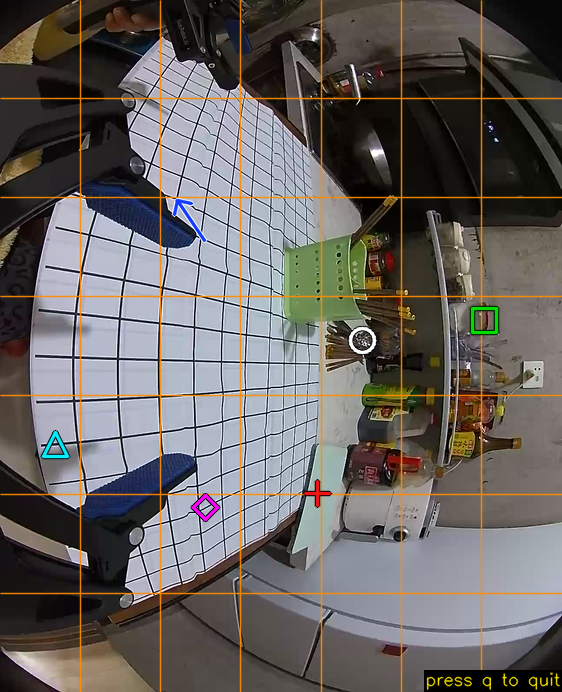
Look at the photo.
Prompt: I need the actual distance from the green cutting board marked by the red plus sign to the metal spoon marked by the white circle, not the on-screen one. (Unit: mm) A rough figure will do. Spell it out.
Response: Four hundred fifty-seven millimetres

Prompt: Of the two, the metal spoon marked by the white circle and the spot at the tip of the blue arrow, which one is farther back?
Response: The metal spoon marked by the white circle

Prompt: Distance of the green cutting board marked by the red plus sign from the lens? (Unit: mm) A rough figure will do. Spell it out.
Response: Five hundred forty-four millimetres

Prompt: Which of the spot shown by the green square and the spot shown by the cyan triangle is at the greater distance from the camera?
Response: The spot shown by the green square

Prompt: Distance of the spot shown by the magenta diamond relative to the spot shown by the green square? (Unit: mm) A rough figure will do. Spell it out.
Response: Eight hundred thirty millimetres

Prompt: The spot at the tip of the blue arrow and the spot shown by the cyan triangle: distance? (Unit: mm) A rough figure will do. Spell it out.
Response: Three hundred two millimetres

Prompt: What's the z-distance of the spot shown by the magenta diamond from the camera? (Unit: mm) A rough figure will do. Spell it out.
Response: Three hundred five millimetres

